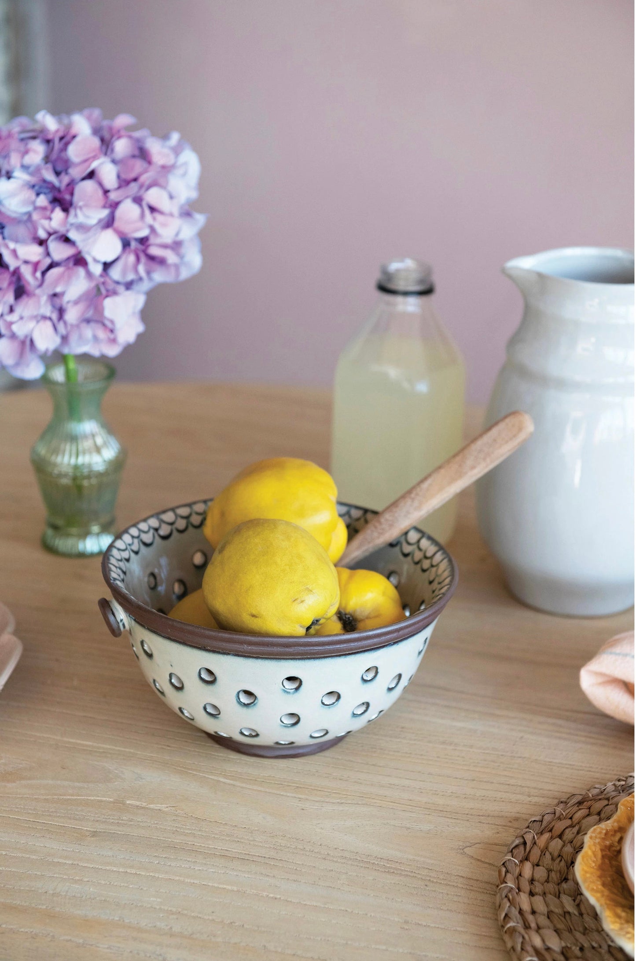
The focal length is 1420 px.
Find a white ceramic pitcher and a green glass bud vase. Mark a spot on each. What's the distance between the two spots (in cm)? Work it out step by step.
White ceramic pitcher: at (572, 434), depth ≈ 92.5 cm
Green glass bud vase: at (77, 460), depth ≈ 101.1 cm
Difference in the image plane ≈ 33.9 cm
Depth difference = 101.1 − 92.5 = 8.6 cm
Total distance = √(difference in the image plane² + depth difference²) = √(33.9² + 8.6²) = 35.0 cm
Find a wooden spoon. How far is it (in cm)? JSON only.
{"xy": [442, 485], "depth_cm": 87.2}
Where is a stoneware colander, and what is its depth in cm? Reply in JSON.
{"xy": [264, 665], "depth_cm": 74.7}
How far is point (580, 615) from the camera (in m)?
0.977
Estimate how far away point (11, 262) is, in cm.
89.6
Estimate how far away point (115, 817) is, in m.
0.764
